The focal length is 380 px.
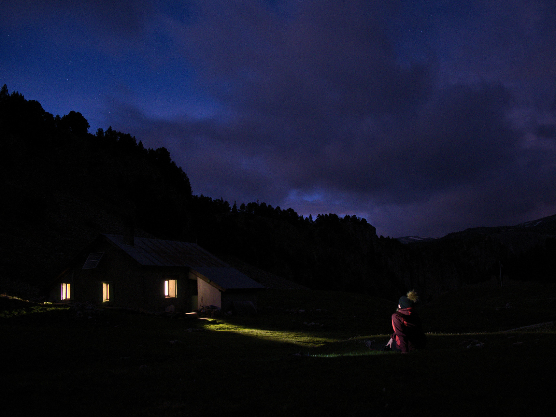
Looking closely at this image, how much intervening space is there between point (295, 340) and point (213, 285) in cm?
1621

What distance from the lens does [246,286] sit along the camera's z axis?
125ft

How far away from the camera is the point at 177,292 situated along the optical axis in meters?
37.0

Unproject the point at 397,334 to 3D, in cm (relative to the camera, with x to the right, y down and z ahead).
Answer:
(353, 370, 1115)

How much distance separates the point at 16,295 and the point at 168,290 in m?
15.2

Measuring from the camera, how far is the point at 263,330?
2725cm

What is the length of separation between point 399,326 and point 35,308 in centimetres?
2126

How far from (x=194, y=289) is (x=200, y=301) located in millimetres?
1867

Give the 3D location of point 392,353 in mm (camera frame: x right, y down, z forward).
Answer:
(3211, 4057, 10573)

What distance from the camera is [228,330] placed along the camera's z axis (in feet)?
86.0

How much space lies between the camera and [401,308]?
11.2 m

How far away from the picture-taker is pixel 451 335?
16941 millimetres

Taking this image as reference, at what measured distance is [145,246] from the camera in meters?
38.7

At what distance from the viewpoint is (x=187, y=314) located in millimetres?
32621

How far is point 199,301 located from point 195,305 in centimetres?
94

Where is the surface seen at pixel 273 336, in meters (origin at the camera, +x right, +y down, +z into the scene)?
(-0.25, 7.85, 23.42)

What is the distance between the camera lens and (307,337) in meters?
23.8
